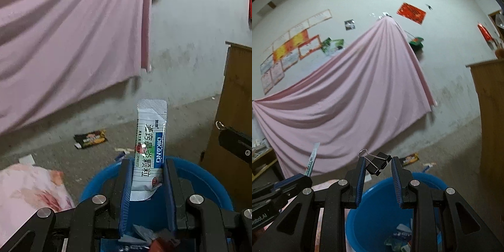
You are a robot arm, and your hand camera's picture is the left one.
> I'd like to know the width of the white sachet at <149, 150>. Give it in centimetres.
2.0 centimetres.
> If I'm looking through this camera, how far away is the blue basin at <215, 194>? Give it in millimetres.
307 millimetres.
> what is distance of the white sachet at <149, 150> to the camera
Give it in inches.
4.9 inches.
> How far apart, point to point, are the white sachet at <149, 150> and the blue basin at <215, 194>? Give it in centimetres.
25.7 centimetres.
